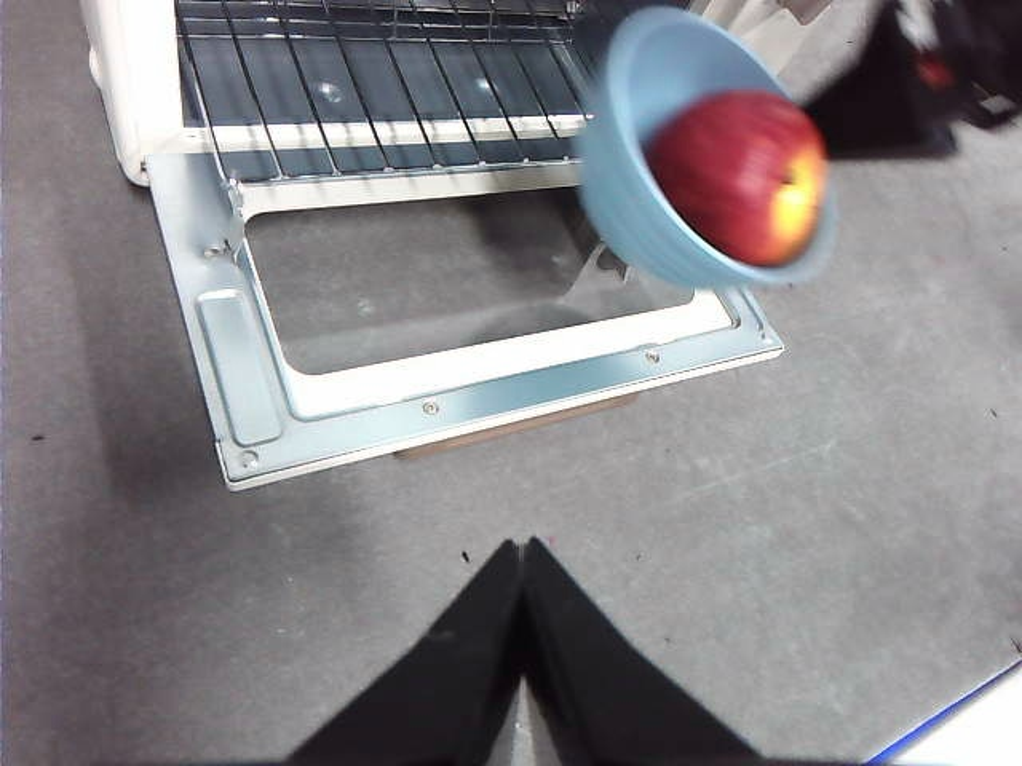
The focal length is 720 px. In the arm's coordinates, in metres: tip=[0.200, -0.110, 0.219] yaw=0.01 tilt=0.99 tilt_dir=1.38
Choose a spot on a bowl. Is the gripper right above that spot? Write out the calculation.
Bowl: pixel (639, 176)
Going straight down, the gripper lands at: (375, 747)
Error right in the image ≈ 0.057 m
Error up in the image ≈ 0.167 m
Image right, in the arm's axes = (cos(yaw), sin(yaw)) = (cos(0.01), sin(0.01)) = (1.000, 0.010)
Image up, in the arm's axes = (-sin(yaw), cos(yaw)) = (-0.010, 1.000)
Move = error right · image right + error up · image up = 0.057 · (1.000, 0.010) + 0.167 · (-0.010, 1.000) = (0.055, 0.168) m
New position = tip + move = (0.200, -0.110) + (0.055, 0.168) = (0.255, 0.058) m
Distance to move = √(0.055² + 0.168²) = 0.177 m
Lined up (within 0.02 m)? 0.177 ≥ 0.02, so no
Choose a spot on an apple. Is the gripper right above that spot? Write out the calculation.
Apple: pixel (735, 176)
Going straight down, the gripper lands at: (375, 747)
Error right in the image ≈ 0.097 m
Error up in the image ≈ 0.180 m
Image right, in the arm's axes = (cos(yaw), sin(yaw)) = (cos(0.01), sin(0.01)) = (1.000, 0.010)
Image up, in the arm's axes = (-sin(yaw), cos(yaw)) = (-0.010, 1.000)
Move = error right · image right + error up · image up = 0.097 · (1.000, 0.010) + 0.180 · (-0.010, 1.000) = (0.095, 0.181) m
New position = tip + move = (0.200, -0.110) + (0.095, 0.181) = (0.295, 0.071) m
Distance to move = √(0.095² + 0.181²) = 0.204 m
Lined up (within 0.02 m)? 0.204 ≥ 0.02, so no
